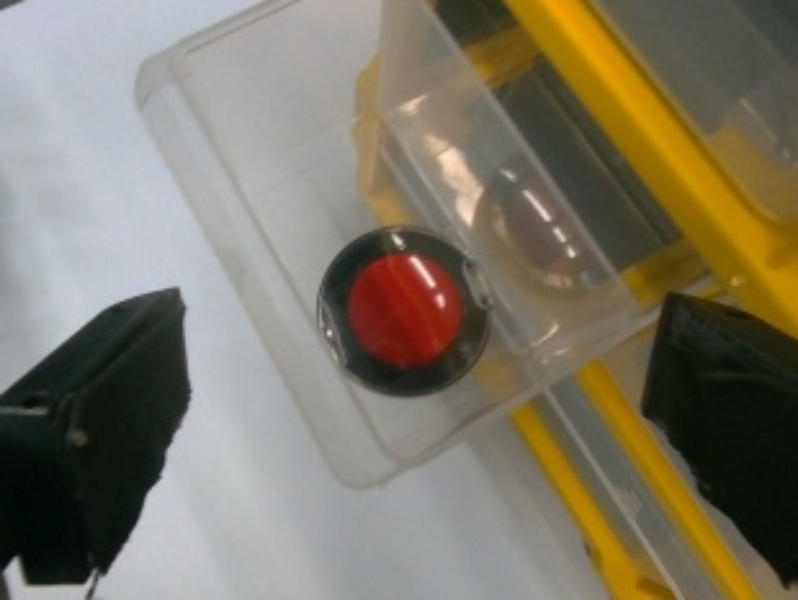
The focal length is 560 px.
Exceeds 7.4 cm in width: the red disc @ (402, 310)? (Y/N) N.
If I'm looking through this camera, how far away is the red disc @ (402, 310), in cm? 19.2 cm.
